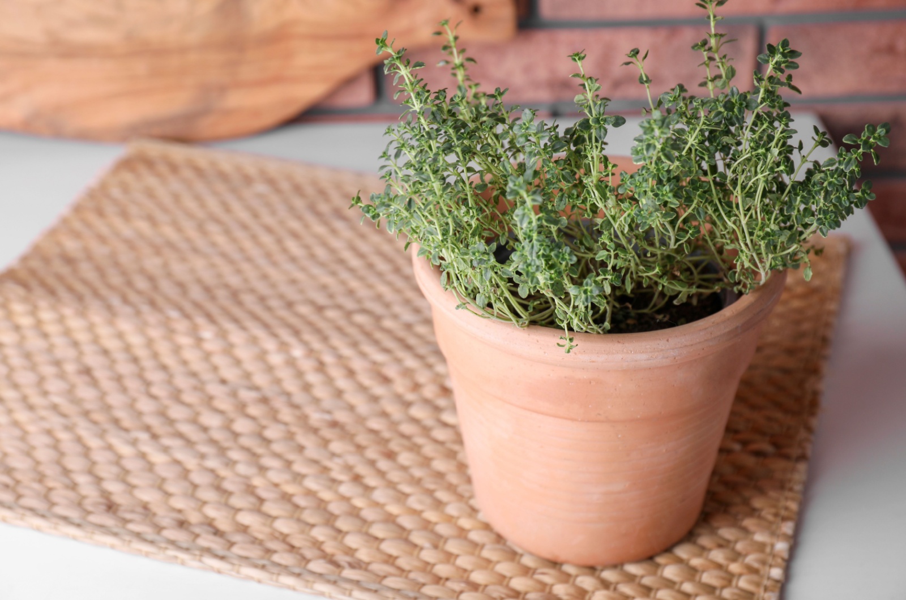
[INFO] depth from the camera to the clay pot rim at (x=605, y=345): 0.47 m.
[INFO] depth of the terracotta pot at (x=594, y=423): 0.49 m.
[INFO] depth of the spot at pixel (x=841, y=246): 0.73 m.
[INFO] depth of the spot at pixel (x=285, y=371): 0.64 m.
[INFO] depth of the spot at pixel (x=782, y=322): 0.67 m.
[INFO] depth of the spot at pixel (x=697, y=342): 0.47 m.
